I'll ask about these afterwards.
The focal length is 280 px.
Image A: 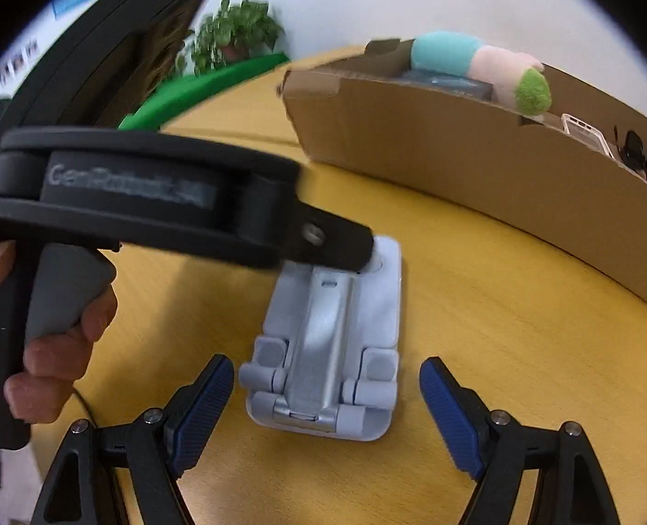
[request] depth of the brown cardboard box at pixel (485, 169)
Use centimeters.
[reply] 12.8 centimeters
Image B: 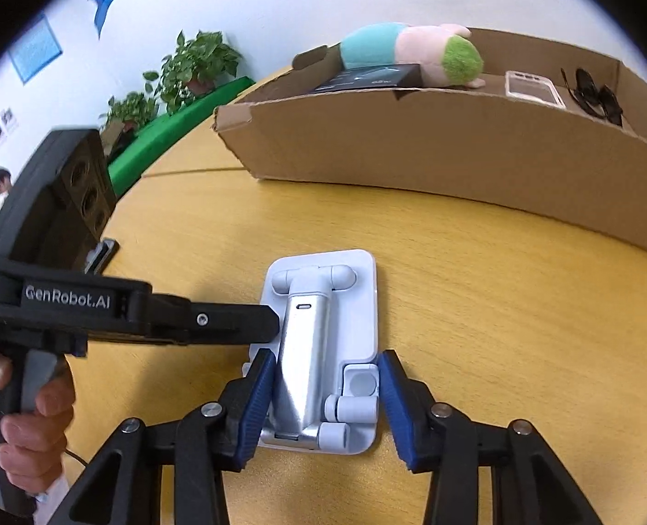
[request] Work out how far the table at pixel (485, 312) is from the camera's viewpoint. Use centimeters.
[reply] 11.6 centimeters
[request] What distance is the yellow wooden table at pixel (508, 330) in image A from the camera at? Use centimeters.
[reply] 11.5 centimeters
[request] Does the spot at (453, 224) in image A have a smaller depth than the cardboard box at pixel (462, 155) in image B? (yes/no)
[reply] No
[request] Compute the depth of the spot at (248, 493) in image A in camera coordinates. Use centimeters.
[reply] 8.6 centimeters
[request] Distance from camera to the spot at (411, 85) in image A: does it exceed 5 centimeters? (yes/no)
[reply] Yes
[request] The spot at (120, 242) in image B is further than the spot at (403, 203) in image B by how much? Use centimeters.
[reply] 14.0 centimeters
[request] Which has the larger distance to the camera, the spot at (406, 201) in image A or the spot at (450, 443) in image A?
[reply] The spot at (406, 201) in image A
